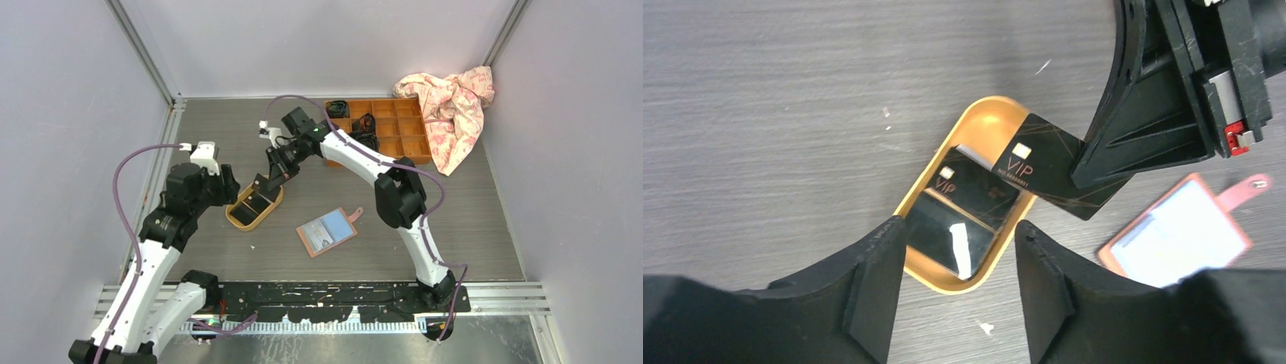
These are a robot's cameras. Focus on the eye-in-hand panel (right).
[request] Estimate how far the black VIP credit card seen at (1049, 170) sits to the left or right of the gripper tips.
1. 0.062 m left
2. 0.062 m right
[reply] 2
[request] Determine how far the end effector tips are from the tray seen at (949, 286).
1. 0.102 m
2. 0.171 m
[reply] 2
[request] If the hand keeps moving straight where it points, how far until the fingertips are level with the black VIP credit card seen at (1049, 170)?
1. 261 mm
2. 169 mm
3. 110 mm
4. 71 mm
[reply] 4
